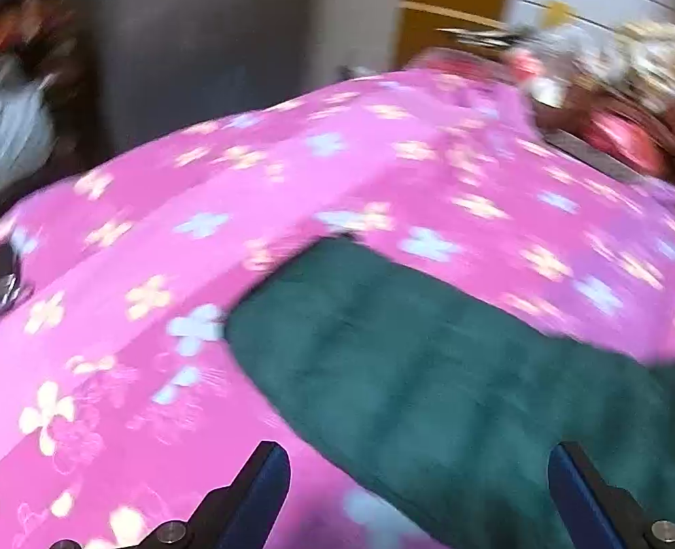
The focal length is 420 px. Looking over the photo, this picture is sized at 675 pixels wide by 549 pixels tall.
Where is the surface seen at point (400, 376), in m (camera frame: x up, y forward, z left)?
(-0.051, 0.204, -0.031)

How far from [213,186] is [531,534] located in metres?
0.37

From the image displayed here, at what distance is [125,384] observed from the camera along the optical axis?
0.716 ft

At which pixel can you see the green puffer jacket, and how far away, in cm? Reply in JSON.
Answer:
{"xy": [487, 383], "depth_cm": 20.0}

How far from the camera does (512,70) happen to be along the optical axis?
700mm

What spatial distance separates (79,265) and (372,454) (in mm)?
277

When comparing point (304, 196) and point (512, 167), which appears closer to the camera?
point (304, 196)

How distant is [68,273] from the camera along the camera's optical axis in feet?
0.96

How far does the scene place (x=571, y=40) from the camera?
2.064ft

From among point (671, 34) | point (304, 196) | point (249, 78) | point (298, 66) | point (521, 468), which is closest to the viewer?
point (521, 468)

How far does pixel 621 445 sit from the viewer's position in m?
0.15

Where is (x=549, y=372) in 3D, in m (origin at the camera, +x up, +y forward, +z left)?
(-0.053, 0.206, -0.117)

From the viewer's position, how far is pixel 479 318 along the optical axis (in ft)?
0.78

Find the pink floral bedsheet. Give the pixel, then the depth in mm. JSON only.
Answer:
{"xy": [147, 260], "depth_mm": 303}

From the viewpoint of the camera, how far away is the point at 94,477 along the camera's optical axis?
0.17 meters

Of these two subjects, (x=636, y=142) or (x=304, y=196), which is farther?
(x=636, y=142)

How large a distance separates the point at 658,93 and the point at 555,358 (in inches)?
26.66

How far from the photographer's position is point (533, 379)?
0.20 meters

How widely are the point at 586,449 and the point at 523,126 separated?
1.968ft
